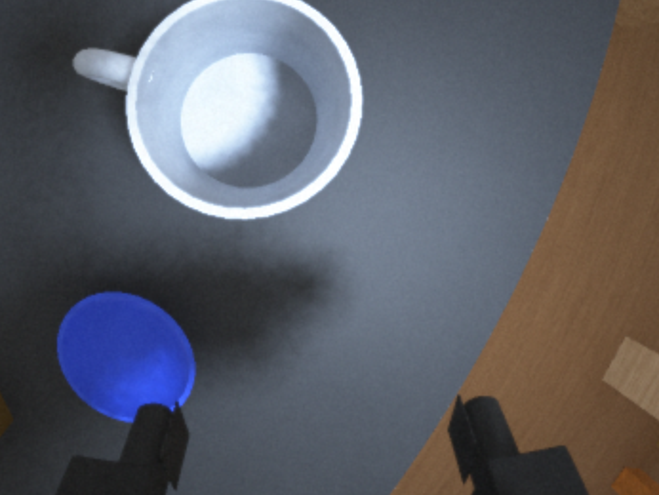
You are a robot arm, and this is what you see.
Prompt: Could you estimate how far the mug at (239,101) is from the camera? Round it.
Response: Approx. 20 cm

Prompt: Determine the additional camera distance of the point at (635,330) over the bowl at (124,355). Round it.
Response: Approx. 110 cm

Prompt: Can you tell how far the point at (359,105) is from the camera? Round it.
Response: Approx. 13 cm

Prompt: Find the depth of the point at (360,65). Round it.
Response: Approx. 21 cm

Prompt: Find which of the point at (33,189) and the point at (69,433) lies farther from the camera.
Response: The point at (69,433)

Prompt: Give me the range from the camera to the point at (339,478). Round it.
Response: Approx. 26 cm

